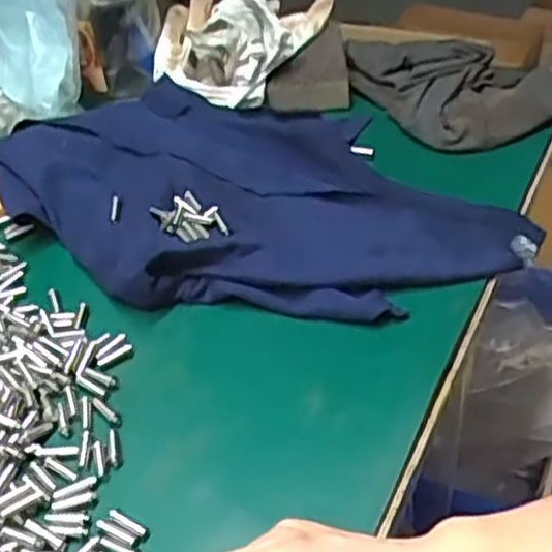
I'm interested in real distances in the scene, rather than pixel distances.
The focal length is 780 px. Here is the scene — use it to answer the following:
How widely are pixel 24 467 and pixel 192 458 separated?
0.272 ft

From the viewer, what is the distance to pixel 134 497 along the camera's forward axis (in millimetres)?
363

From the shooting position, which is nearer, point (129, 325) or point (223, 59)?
point (129, 325)

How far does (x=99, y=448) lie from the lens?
38.4cm

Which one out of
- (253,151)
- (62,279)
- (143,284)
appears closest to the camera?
(143,284)

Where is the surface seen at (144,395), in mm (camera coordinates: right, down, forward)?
(-71, 64, 413)

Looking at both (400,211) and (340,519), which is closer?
(340,519)

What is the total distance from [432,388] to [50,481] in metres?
0.20

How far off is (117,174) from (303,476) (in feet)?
0.85

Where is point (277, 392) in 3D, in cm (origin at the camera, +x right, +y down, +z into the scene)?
(0.1, 6.1, 40.9)

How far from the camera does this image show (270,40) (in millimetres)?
607

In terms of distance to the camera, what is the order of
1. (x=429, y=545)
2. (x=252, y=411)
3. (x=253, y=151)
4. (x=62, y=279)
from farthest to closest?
1. (x=253, y=151)
2. (x=62, y=279)
3. (x=252, y=411)
4. (x=429, y=545)

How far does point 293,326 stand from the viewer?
446 mm

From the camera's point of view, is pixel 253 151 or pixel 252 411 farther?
pixel 253 151

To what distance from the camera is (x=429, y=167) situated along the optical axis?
1.876 feet

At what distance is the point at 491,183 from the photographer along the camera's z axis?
1.909 ft

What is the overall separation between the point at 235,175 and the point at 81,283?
125mm

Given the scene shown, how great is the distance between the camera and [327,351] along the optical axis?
430 mm

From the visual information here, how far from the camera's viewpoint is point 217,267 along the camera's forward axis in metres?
0.46

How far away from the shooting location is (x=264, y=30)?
617 millimetres

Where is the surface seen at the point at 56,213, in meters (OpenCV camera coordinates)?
(-0.145, -0.041, 0.513)

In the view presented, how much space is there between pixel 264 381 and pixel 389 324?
80 millimetres

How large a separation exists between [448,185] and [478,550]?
344mm
